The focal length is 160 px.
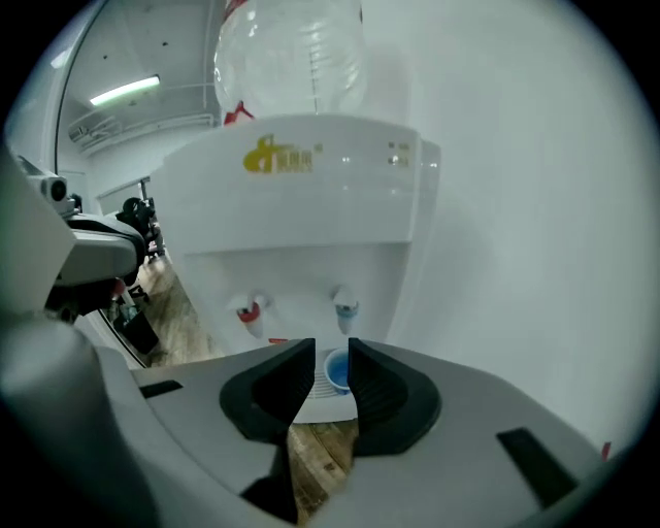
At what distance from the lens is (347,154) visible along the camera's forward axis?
11.0 cm

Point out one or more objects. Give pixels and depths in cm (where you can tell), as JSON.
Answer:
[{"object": "blue tap", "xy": [345, 304], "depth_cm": 17.0}, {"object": "cup", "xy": [337, 370]}, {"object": "red tap", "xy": [250, 314], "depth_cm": 18.8}]

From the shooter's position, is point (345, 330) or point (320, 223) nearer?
point (320, 223)

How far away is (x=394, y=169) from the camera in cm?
11.8

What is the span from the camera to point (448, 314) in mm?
261

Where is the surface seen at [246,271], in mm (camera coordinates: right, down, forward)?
(-108, 11, 186)

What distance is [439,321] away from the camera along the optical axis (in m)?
0.265

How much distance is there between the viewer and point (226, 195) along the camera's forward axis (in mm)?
115

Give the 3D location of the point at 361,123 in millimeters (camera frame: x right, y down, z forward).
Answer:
(24, -112, 99)

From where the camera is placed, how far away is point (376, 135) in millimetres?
104

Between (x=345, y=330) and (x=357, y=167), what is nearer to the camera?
(x=357, y=167)

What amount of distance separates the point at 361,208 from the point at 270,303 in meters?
0.173

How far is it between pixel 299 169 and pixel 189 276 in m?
0.217

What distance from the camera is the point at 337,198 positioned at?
4.96 inches

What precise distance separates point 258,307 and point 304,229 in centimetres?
13.3

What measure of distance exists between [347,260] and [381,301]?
0.092 meters

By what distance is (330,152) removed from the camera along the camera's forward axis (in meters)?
0.108

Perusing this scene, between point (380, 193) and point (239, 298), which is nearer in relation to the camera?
point (380, 193)
